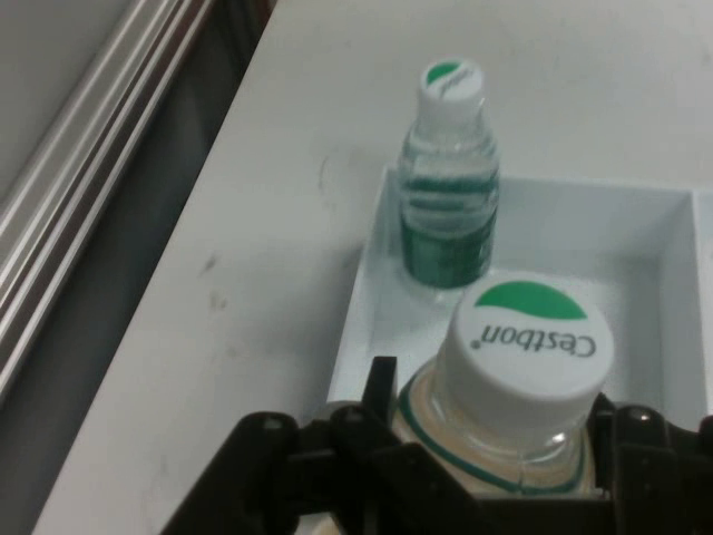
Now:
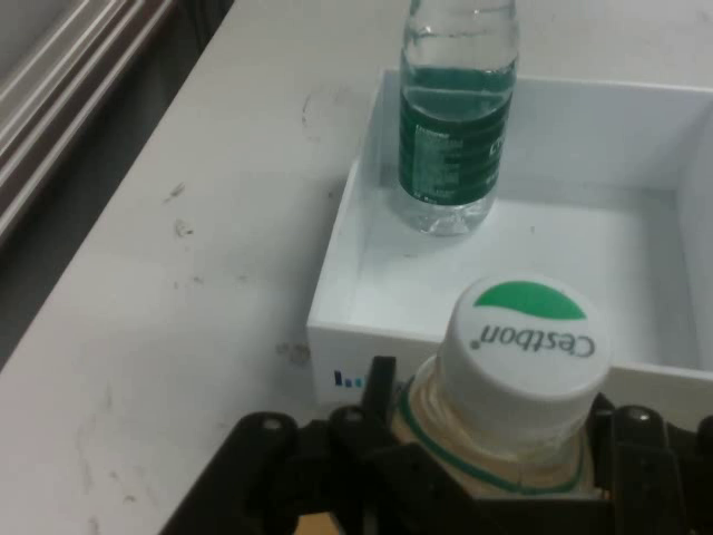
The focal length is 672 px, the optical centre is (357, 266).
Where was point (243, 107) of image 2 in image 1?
[266, 172]
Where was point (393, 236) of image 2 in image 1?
[401, 308]
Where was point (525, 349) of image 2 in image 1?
moved
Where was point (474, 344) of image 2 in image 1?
moved
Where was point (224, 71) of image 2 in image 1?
[247, 133]
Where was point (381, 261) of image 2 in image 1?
[390, 333]
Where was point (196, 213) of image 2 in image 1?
[229, 285]
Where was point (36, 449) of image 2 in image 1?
[110, 515]
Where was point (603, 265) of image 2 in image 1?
hidden
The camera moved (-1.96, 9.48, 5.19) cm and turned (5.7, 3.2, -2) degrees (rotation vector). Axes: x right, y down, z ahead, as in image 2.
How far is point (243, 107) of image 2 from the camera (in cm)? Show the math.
Same point in image 1: (266, 172)
Lens distortion: small
With the camera's turn undone = (266, 172) rotated by (-5.7, -3.2, 2) degrees = (231, 235)
Shift in y = 235 − 107 = 128 px
Pixels from centre = 235 − 266 = -31 px
Depth = (focal length × move down − pixels from centre × move ahead) / shift = (672 × 9.48 − (-31) × 5.19) / 128 = (6370.56 − (-160.89)) / 128 = 6531.45 / 128 = 51.0 cm
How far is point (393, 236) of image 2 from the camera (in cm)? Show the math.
Same point in image 1: (401, 308)
Lens distortion: small
With the camera's turn undone = (401, 308) rotated by (-5.7, -3.2, 2) degrees = (361, 376)
Shift in y = 376 − 236 = 140 px
Pixels from centre = 376 − 266 = 110 px
Depth = (focal length × move down − pixels from centre × move ahead) / shift = (672 × 9.48 − 110 × 5.19) / 140 = (6370.56 − 570.9) / 140 = 5799.66 / 140 = 41.4 cm
